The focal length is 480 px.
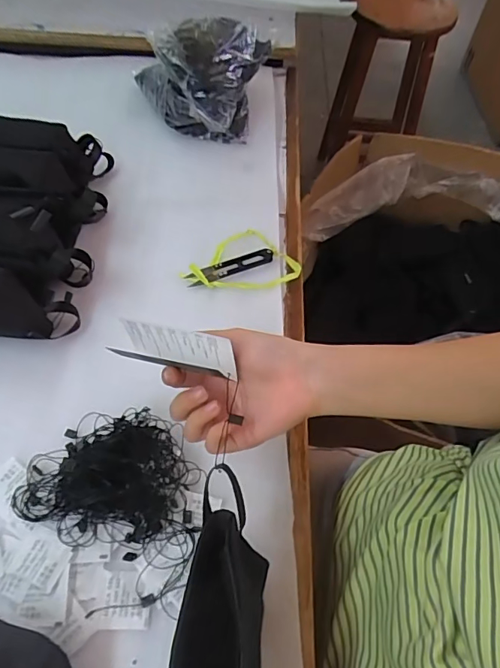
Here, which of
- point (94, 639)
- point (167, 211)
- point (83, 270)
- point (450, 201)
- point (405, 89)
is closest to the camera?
point (94, 639)

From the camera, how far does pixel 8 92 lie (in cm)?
68.3

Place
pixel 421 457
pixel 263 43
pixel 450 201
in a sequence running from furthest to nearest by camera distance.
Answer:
pixel 450 201, pixel 263 43, pixel 421 457

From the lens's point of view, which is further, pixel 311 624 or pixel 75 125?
pixel 75 125

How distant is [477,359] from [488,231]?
34.16 inches

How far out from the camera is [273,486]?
1.364 feet

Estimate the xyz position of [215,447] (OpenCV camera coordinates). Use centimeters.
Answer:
(-2.6, 8.7, 36.5)

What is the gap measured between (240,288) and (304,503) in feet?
0.771

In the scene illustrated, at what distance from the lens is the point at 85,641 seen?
13.55 inches

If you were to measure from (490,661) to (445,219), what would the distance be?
1.002 m

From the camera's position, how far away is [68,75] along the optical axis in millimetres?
695

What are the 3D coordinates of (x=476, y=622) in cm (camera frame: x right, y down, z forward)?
(12.9, 16.4, 27.2)

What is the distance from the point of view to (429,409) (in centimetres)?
35.6

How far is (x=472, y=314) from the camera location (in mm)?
1067

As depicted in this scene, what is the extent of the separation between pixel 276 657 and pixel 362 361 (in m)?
0.223

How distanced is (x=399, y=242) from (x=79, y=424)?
850 millimetres

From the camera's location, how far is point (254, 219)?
0.600 meters

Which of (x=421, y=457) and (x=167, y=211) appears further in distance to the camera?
(x=167, y=211)

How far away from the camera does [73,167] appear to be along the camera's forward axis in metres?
0.530

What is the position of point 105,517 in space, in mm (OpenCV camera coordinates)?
(-116, 147, 379)

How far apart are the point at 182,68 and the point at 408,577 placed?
592mm

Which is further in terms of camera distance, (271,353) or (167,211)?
(167,211)

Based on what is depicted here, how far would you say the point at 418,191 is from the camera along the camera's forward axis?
1061 millimetres
